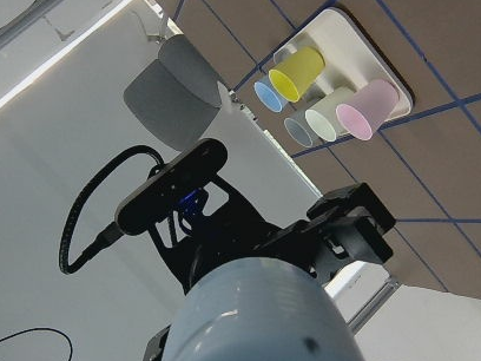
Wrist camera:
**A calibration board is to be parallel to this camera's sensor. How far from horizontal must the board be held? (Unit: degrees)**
Roughly 76 degrees.

